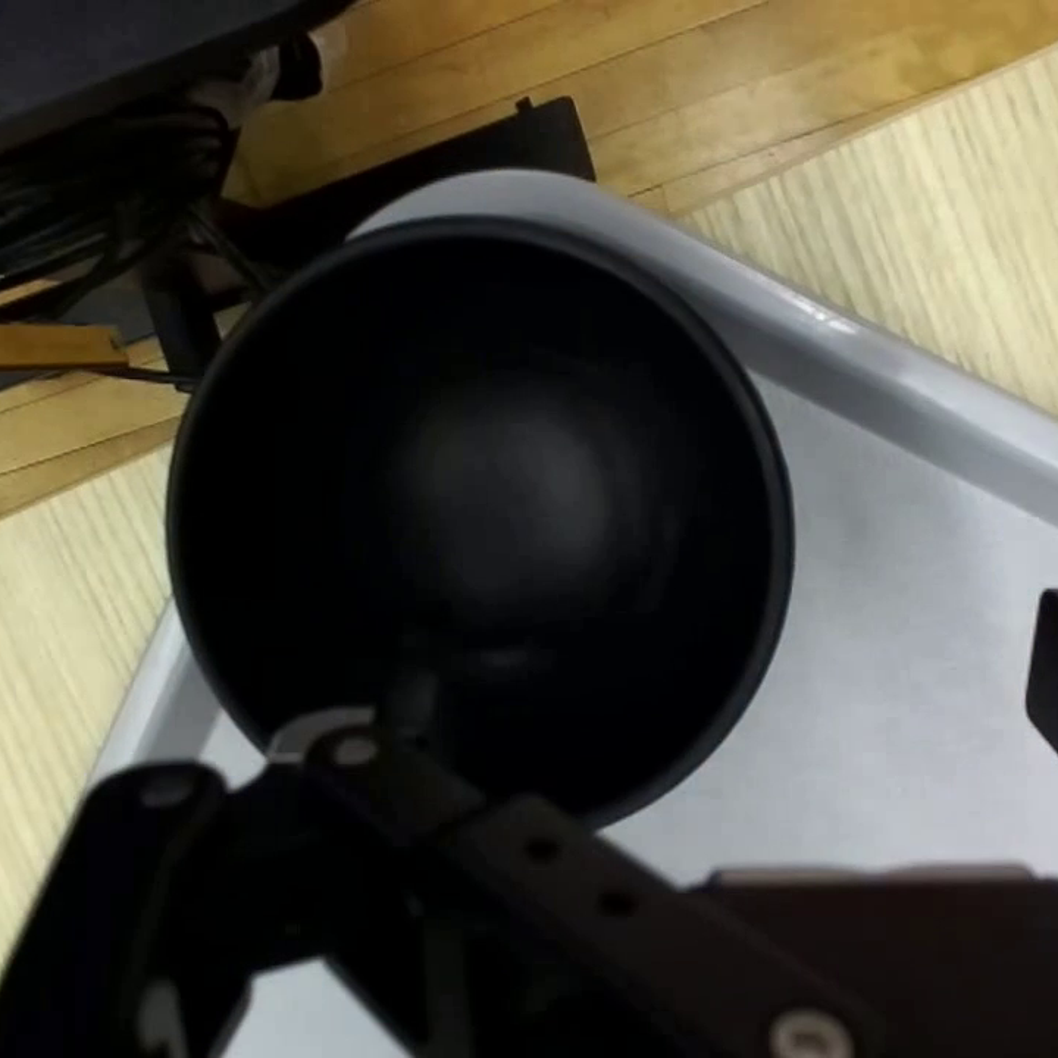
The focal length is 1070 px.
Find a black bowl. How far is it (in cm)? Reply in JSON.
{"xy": [484, 538], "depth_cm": 25.7}
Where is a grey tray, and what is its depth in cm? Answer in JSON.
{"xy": [882, 766], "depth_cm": 26.4}
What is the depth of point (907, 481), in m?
0.253
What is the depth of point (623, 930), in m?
0.079
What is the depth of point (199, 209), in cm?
37.4
